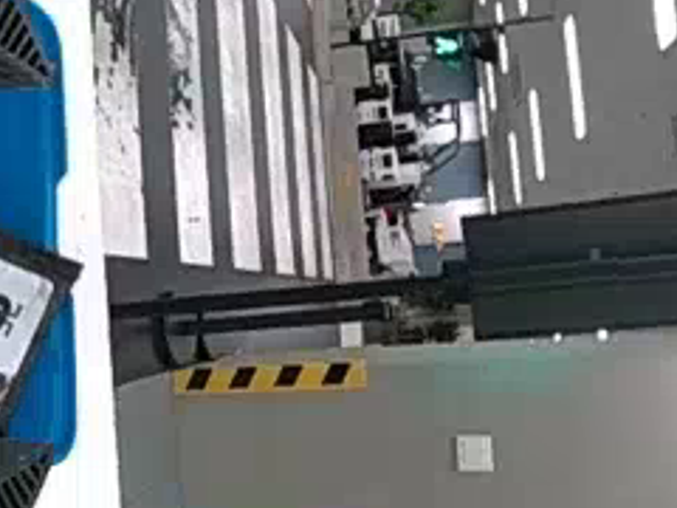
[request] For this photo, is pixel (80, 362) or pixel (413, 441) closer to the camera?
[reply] Pixel (80, 362), I think.
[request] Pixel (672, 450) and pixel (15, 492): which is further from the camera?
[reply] Pixel (672, 450) is farther.
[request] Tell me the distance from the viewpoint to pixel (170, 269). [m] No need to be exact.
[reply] Approximately 2.6 metres.
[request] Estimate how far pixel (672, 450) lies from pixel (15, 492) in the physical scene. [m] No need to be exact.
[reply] They're about 2.4 metres apart.
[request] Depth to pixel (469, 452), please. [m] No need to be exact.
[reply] Pixel (469, 452) sits about 2.3 metres away.
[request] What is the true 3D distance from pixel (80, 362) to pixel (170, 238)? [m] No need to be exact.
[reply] Around 2.1 metres.
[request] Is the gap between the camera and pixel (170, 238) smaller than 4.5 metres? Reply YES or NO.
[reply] YES
